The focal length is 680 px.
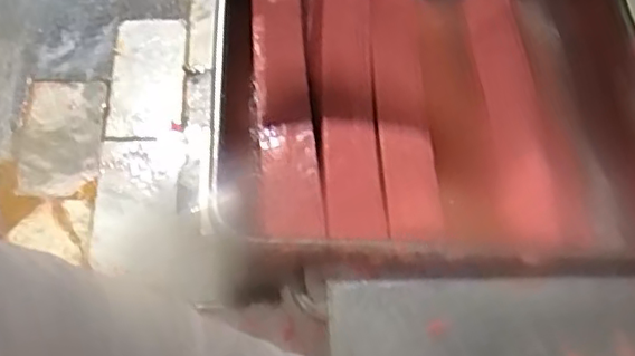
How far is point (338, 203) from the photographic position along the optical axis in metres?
1.068

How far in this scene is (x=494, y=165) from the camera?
128.1 centimetres

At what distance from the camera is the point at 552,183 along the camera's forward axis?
1266 mm

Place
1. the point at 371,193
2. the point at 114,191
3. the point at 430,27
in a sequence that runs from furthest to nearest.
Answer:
the point at 114,191 > the point at 430,27 > the point at 371,193

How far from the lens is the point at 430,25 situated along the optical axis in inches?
48.36

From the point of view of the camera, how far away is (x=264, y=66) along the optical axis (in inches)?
46.67

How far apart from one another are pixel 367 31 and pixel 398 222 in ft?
1.222

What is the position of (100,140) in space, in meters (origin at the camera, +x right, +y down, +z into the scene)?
(-0.555, -0.097, 1.710)

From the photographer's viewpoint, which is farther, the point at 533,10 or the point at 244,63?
the point at 533,10

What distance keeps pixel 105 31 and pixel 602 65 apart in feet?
4.303

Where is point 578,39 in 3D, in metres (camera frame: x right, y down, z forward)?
(0.513, -0.273, 1.380)

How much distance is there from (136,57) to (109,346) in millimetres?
1601

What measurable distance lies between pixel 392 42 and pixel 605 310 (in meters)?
0.619

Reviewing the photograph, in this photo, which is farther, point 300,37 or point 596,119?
point 596,119

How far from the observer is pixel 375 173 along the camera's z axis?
1.097 meters

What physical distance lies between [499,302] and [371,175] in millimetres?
385

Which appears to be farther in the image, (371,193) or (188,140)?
(188,140)

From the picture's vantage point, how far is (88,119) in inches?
68.19

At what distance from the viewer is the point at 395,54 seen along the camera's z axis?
1199 millimetres

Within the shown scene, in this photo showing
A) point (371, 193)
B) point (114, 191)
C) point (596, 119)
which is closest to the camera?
point (371, 193)

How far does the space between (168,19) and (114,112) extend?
391 millimetres

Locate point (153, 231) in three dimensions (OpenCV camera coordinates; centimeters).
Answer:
(-39.9, 13.1, 164.3)

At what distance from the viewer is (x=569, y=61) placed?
140.1 cm
